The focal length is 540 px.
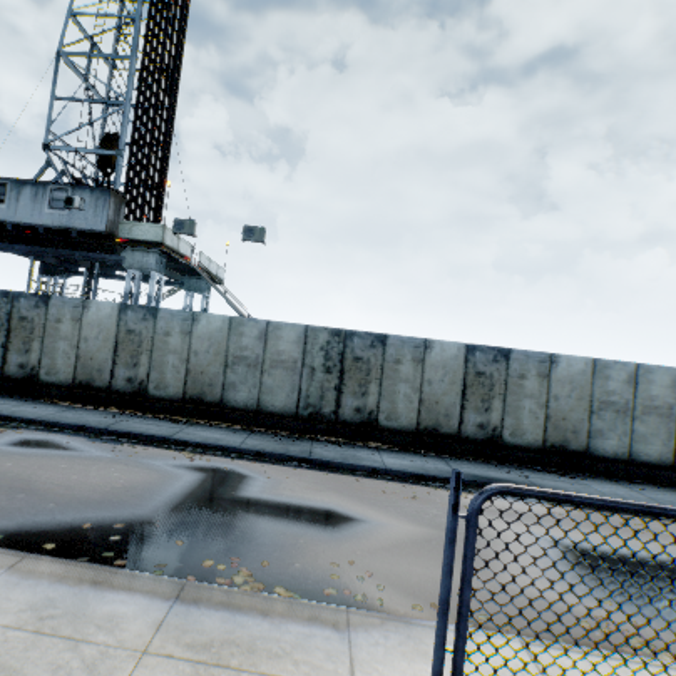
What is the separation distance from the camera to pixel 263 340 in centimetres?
1675

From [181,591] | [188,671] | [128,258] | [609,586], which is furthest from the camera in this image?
[128,258]

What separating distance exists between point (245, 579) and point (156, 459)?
19.8 feet

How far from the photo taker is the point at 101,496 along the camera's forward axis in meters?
9.06

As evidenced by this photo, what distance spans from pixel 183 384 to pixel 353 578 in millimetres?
10681

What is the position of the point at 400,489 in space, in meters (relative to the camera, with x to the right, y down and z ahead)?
(1.35, 3.44, 12.70)

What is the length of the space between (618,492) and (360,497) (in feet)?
24.7

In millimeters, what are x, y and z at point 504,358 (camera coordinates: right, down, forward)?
(4904, 590, 16917)

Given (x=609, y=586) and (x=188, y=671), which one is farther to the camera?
(x=609, y=586)

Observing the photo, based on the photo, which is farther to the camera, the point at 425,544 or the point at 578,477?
the point at 578,477

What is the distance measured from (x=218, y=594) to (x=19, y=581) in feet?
6.96

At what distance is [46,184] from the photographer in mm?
20140

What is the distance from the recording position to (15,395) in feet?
53.7

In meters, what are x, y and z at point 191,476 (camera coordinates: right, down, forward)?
(-3.13, 2.90, 11.17)

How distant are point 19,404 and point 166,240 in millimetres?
9381

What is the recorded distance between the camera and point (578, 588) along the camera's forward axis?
8.46 meters

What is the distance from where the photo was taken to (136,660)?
15.0 feet

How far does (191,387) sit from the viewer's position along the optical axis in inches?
656

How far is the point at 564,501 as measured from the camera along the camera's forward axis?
337 cm

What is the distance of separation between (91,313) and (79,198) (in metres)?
6.07

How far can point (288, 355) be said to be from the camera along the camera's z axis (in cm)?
1676

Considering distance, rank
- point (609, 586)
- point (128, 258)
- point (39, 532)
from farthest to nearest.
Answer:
point (128, 258) > point (609, 586) > point (39, 532)

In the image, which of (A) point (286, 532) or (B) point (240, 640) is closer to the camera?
(B) point (240, 640)
